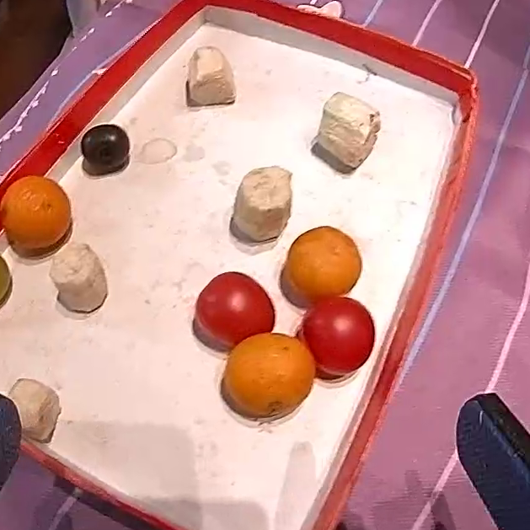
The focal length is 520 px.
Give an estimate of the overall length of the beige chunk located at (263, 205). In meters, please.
0.036 m.
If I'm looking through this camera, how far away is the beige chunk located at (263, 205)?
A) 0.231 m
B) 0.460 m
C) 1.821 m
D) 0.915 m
A) 0.231 m
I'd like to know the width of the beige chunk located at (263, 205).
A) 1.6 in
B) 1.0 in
B) 1.0 in
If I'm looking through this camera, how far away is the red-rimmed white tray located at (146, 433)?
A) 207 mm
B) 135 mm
A) 207 mm
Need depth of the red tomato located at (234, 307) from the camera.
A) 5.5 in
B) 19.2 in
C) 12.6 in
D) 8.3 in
D) 8.3 in
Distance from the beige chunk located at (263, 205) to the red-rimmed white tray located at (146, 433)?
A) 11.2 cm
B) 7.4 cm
A) 11.2 cm
